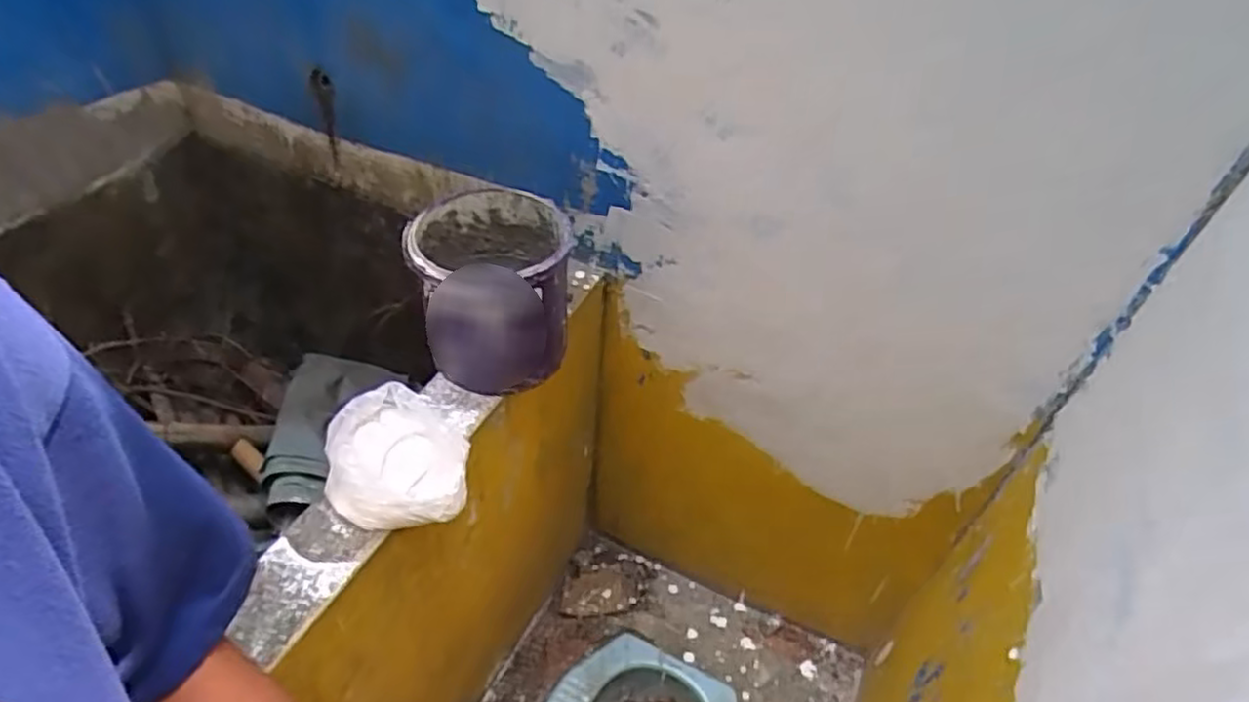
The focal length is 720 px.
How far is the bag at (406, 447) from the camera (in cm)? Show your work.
Opposite edges: (393, 382), (393, 530)
Physical size: about 16.1 cm
Apparent size = 530 - 382 = 148 px
Distance from the camera = focal length * physical size / apparent size = 720 * 16.1 / 148 = 78.3 cm
